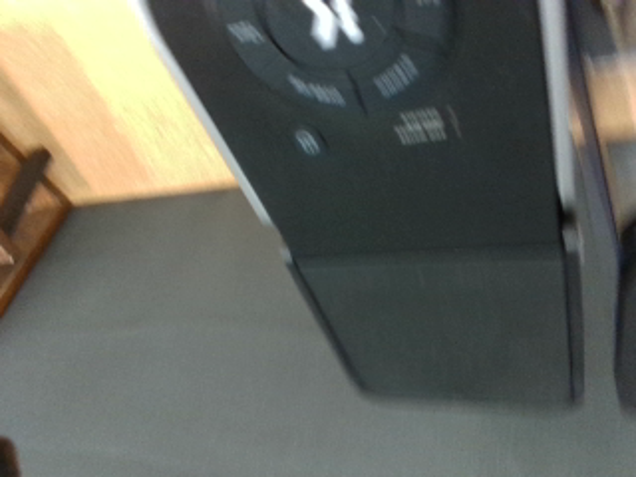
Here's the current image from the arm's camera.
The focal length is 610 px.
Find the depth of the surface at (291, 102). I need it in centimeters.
Around 19.8 centimeters.
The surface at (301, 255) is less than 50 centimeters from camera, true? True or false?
True
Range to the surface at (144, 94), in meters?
The camera is 0.623 meters from the surface at (144, 94).
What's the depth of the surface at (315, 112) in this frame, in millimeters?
It's 199 millimeters away.
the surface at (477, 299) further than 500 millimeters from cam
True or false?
False
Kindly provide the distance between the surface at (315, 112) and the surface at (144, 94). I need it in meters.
Straight line: 0.474 meters.
